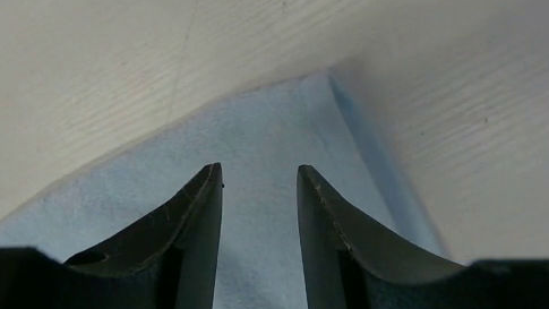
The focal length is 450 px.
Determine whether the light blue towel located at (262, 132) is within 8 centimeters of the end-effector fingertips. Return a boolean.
True
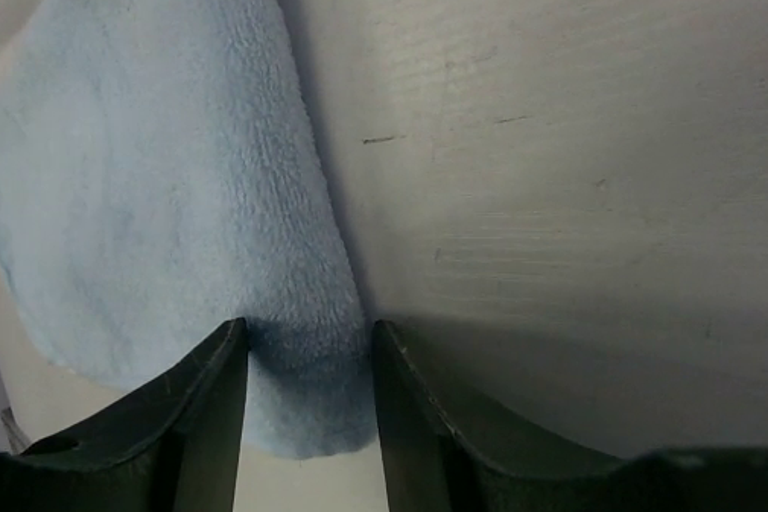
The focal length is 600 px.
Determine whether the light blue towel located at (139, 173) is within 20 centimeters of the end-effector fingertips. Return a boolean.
True
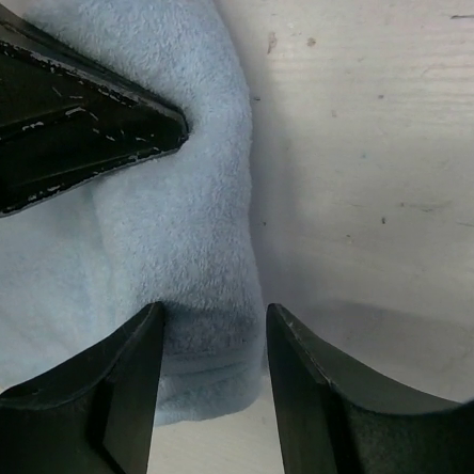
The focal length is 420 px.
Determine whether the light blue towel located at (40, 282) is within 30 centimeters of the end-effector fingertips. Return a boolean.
True
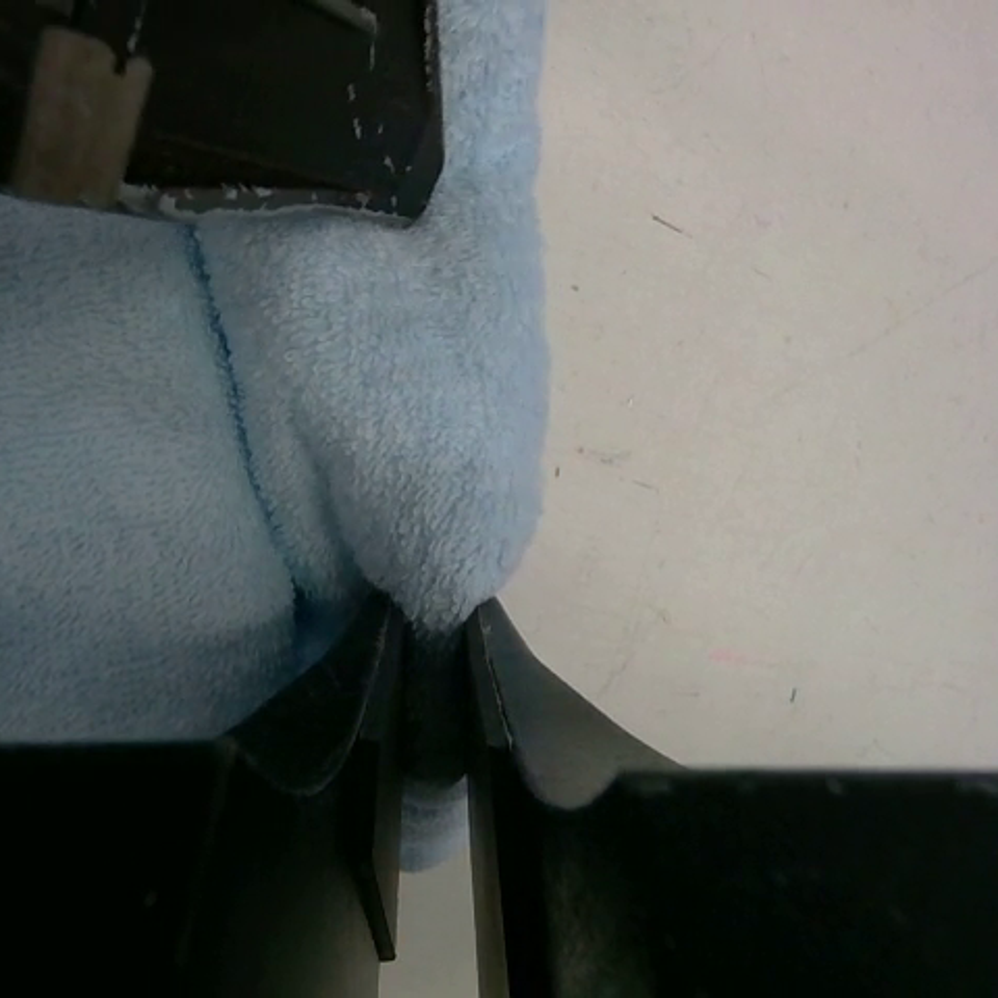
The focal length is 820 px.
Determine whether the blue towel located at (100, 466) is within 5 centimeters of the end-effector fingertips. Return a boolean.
False
